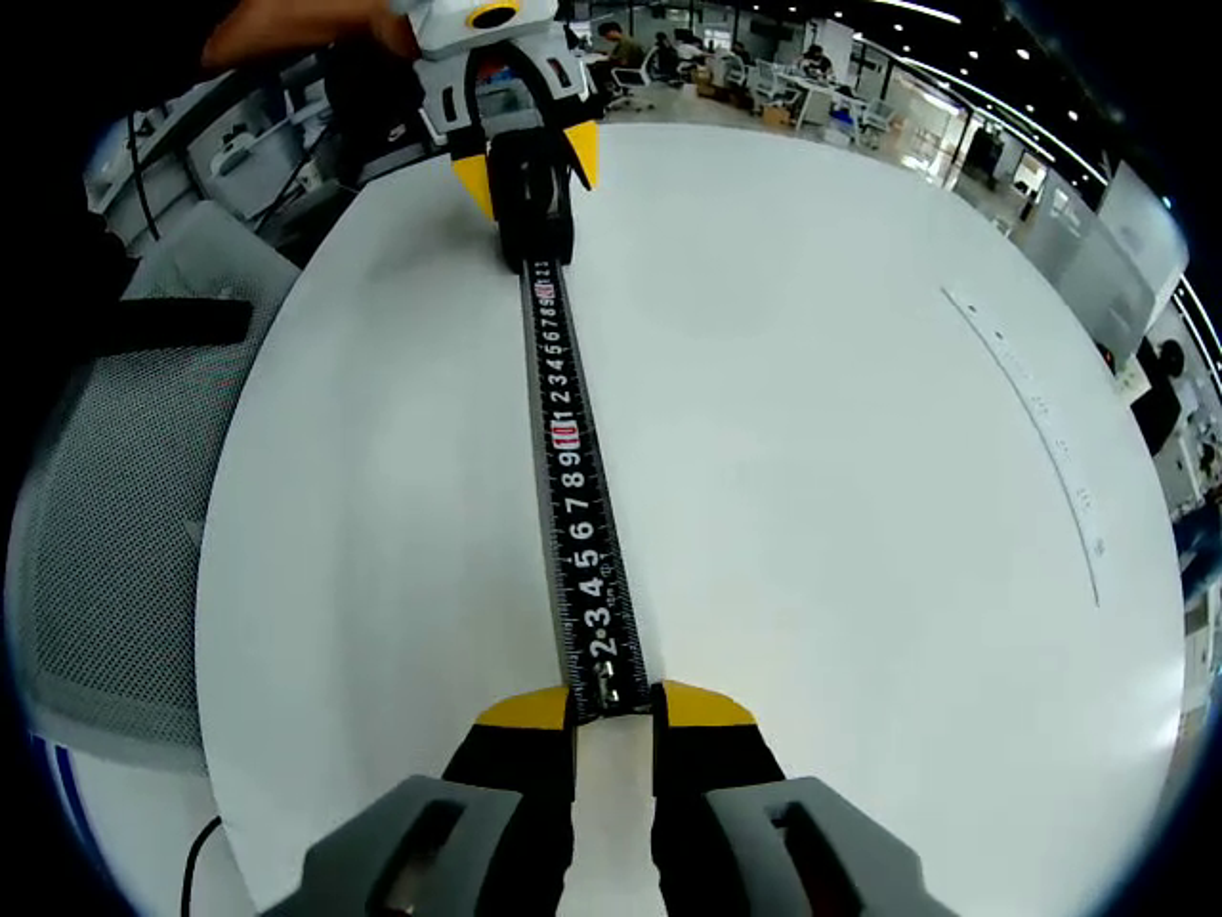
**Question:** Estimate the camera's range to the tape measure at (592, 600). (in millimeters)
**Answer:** About 126mm from the camera.

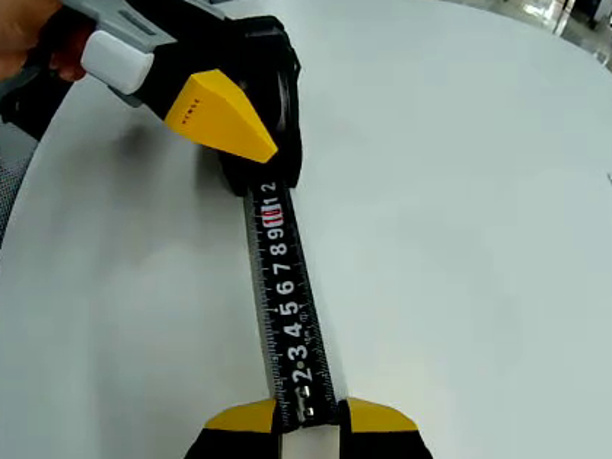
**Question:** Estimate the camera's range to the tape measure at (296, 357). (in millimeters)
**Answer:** About 113mm from the camera.

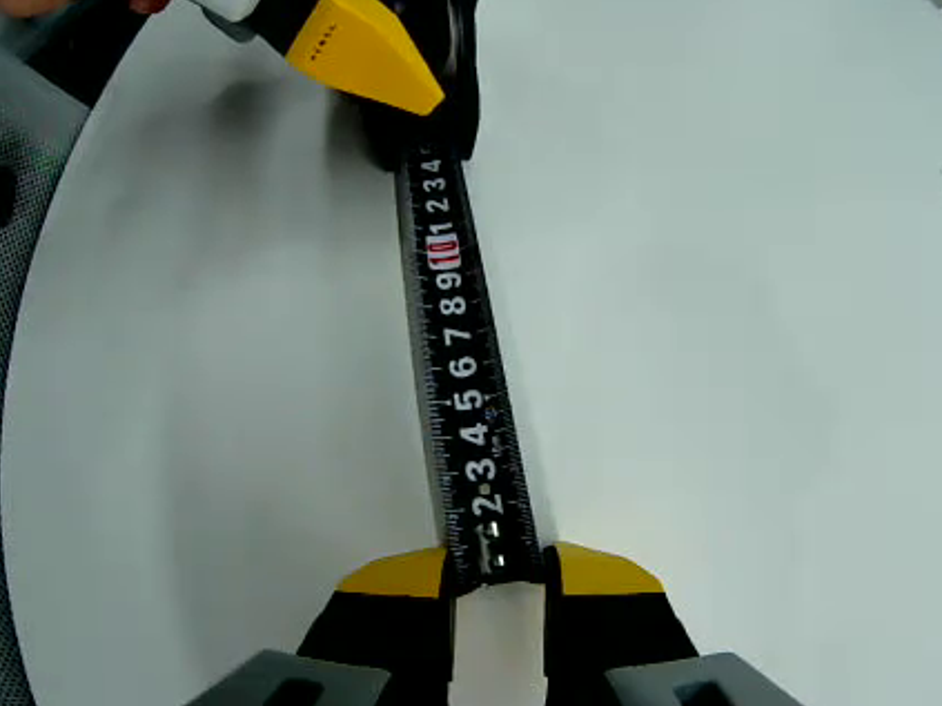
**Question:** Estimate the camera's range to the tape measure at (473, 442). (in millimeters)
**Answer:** About 117mm from the camera.

